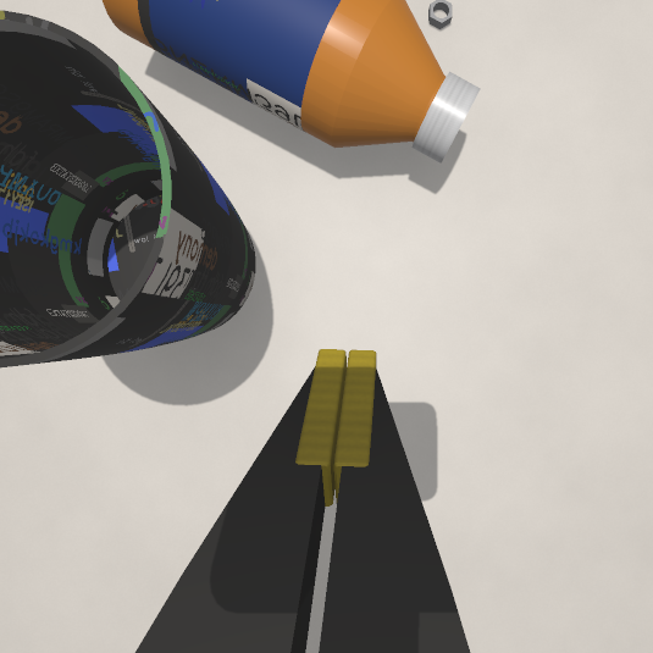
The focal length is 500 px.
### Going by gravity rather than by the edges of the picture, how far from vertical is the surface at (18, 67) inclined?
about 0°

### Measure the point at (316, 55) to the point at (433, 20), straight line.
about 8.2 cm

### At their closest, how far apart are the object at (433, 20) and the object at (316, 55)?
about 2.5 cm

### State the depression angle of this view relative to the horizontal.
about 87°

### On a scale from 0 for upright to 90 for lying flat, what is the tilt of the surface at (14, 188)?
about 2°

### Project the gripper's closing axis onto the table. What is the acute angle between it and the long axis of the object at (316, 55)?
about 26°

